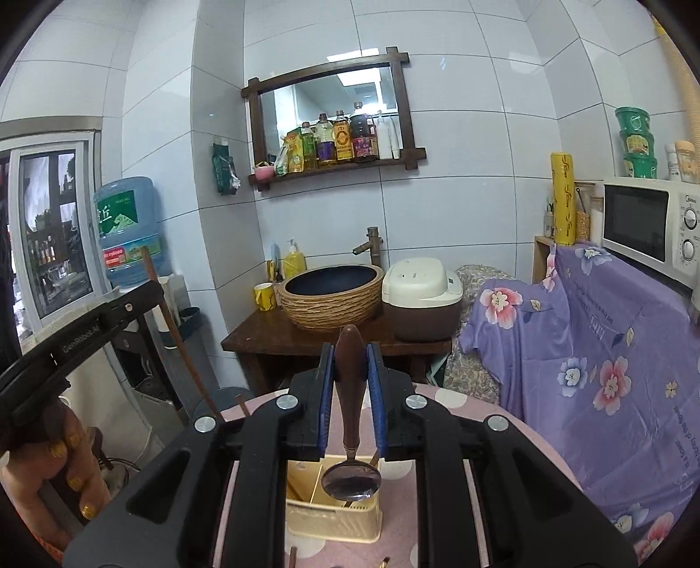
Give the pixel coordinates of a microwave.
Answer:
[652,223]

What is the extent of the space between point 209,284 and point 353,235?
2.078ft

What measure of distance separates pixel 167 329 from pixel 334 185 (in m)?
0.873

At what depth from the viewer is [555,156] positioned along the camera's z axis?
28.13 inches

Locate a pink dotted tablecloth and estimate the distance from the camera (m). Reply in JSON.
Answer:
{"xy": [455, 402], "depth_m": 0.495}

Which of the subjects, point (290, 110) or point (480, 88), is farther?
point (290, 110)

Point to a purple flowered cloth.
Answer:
[591, 350]

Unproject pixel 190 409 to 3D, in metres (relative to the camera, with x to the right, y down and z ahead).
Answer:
(-0.647, 0.515, 0.861)

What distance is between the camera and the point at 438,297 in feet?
2.248

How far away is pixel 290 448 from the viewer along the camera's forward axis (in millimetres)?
64

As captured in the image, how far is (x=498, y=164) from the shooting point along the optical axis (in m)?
0.950

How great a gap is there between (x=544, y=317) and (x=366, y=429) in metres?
0.617

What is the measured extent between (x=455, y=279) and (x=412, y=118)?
2.299ft

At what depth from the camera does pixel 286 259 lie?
1179 mm

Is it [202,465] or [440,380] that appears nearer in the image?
[202,465]

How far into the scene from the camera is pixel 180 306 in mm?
897

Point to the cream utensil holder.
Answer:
(333, 520)

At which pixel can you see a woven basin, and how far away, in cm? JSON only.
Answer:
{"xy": [330, 295], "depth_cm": 80.9}

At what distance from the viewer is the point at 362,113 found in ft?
2.975

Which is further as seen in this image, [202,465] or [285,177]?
[285,177]

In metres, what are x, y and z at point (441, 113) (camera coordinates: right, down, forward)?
(0.384, -0.711, 0.928)

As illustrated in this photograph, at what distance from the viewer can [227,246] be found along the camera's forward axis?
99.3 centimetres

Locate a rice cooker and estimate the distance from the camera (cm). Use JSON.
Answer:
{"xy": [420, 297], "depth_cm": 68.6}
